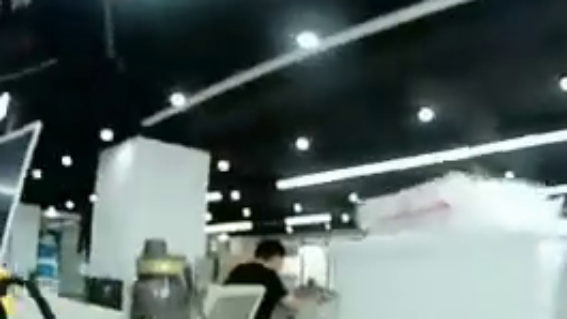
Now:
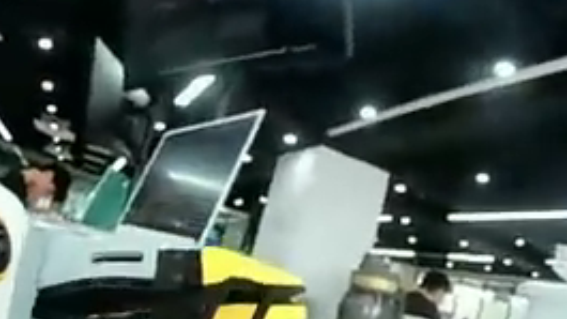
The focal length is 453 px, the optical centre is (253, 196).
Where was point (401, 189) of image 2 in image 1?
[224, 166]
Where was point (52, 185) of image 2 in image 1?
out of view
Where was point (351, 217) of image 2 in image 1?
[176, 201]
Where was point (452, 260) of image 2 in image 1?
[290, 224]
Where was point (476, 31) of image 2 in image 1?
[276, 9]
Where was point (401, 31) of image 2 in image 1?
[202, 15]
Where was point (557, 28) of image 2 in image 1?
out of view
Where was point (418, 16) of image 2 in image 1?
out of view
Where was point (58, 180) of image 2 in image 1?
out of view
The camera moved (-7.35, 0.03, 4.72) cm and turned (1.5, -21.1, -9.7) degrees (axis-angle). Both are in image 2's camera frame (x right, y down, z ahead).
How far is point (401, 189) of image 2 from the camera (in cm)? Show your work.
Same point in image 1: (224, 166)
Lens distortion: small
Without the rotation = (224, 166) rotated by (-1.5, 21.1, 9.7) degrees = (399, 187)
Disparity in x = 399 - 401 = -2 px, too small to triangulate
Estimated depth: about 597.4 cm
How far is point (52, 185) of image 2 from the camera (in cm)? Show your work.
Same point in image 1: out of view, so can't triangulate
Estimated depth: about 262.4 cm
